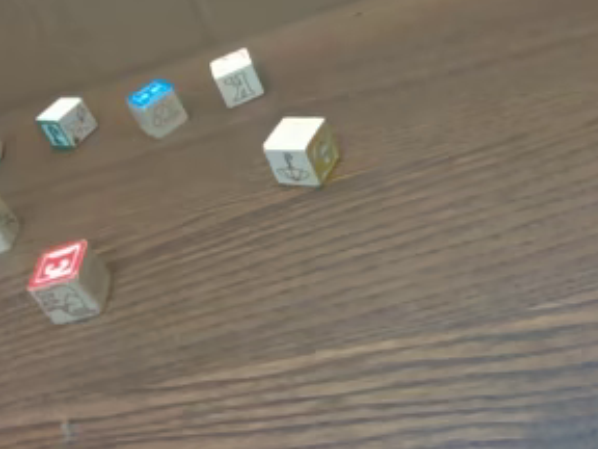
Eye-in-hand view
which direction does the red-faced cube @ (69, 281) need to be dragged to reach the pale cream cube @ (300, 144), right or left? right
Quick one: the pale cream cube @ (300, 144) wider than 11 centimeters? Nope.
In image coordinates, must the pale cream cube @ (300, 144) move up or down to reach the red-faced cube @ (69, 281)? down
